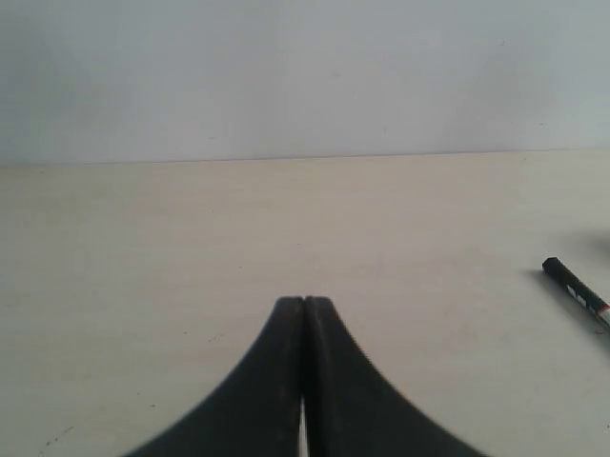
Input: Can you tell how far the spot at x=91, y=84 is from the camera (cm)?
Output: 61.3 centimetres.
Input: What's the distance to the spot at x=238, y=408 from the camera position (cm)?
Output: That's 6.9 centimetres.
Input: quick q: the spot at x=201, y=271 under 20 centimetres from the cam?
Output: No
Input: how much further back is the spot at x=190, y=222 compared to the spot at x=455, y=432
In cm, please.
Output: The spot at x=190, y=222 is 22.7 centimetres farther back.
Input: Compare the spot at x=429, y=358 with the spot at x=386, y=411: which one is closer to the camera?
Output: That's the spot at x=386, y=411.
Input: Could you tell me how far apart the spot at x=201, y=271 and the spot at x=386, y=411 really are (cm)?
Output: Looks like 40.4 centimetres.
